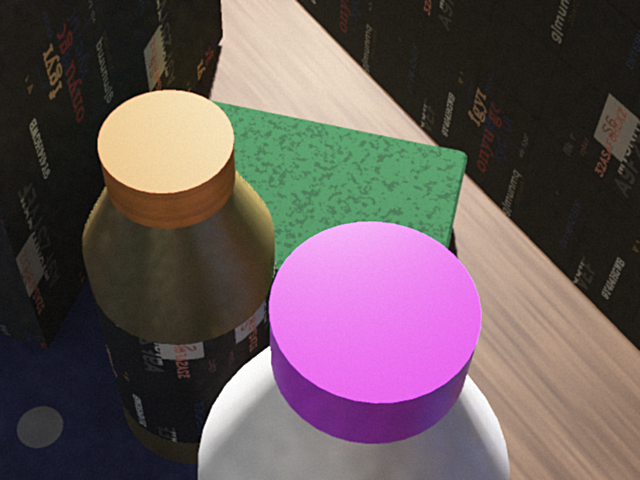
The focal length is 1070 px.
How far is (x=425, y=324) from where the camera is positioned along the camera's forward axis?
0.491 ft

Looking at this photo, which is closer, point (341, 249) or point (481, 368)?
point (341, 249)

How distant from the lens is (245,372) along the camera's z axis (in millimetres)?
190

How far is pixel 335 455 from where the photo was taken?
0.160 meters

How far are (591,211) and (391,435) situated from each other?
0.528m

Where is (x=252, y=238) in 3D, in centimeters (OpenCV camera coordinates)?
(-1.6, 0.0, 25.7)

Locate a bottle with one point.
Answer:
[176, 265]

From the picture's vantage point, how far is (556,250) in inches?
27.86

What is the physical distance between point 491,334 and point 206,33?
0.517 ft

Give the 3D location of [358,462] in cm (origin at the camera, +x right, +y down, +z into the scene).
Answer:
(0.6, 3.3, 16.0)

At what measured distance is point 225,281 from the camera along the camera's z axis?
253mm

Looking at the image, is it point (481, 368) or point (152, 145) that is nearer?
point (152, 145)

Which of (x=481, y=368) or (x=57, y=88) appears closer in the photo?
(x=57, y=88)

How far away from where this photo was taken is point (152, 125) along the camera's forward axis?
0.786 feet

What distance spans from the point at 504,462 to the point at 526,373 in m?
0.159

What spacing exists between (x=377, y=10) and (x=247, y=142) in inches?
17.05

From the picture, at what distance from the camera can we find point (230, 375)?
284mm

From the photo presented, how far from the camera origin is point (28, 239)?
0.305m
